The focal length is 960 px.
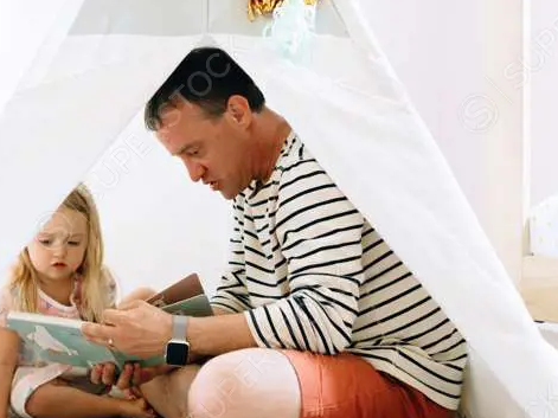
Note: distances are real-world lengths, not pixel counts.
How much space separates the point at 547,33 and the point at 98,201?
5.69 ft

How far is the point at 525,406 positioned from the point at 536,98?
1.97m

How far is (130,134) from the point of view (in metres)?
1.98

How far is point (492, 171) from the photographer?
7.57ft

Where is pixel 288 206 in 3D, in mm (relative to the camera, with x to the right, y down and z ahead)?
(13, -4, 1399)

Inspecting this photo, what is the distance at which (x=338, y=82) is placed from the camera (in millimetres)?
1315

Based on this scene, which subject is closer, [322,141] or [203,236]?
[322,141]

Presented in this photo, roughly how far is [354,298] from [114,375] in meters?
0.42

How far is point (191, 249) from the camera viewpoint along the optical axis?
2.33 meters

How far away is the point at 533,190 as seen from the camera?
3.14 meters

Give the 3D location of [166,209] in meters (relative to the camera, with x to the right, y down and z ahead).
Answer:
(-0.26, 0.00, 2.21)

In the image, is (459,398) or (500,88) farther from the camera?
(500,88)

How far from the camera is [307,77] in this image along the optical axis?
4.30 ft

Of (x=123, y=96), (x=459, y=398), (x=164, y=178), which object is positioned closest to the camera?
(x=123, y=96)

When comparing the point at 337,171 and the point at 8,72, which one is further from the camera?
the point at 8,72

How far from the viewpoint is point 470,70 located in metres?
3.27

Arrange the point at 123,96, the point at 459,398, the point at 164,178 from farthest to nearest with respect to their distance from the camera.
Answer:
the point at 164,178
the point at 459,398
the point at 123,96

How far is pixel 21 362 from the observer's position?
5.62 feet

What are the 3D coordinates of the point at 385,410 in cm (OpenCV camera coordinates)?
(15, 29, 142)

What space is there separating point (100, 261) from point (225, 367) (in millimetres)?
593

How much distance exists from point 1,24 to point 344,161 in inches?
59.2

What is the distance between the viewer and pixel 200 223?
2.35m

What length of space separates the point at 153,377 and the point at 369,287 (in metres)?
0.41
